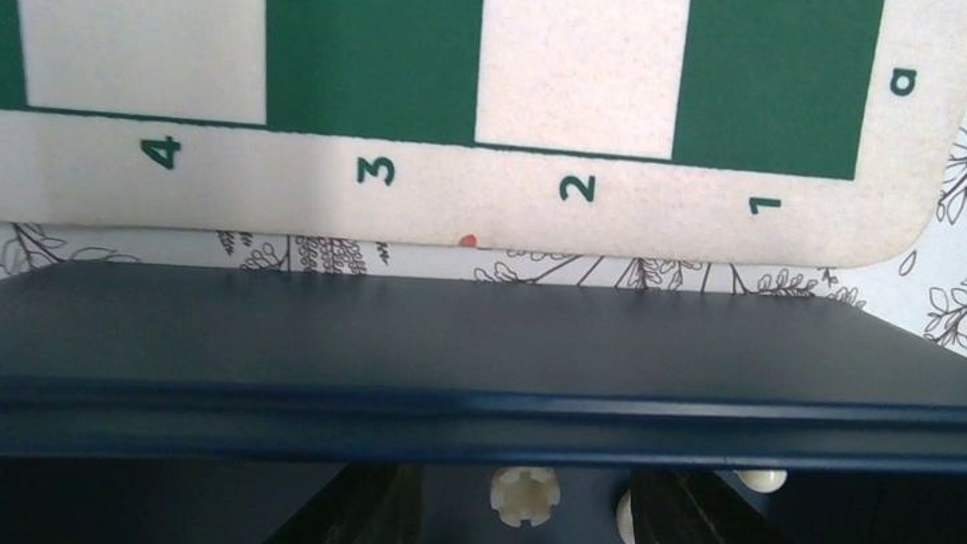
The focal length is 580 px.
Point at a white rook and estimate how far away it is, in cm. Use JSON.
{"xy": [524, 495], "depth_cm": 9.0}
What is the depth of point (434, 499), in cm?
11.8
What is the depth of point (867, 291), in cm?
12.0
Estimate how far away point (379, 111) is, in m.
0.103
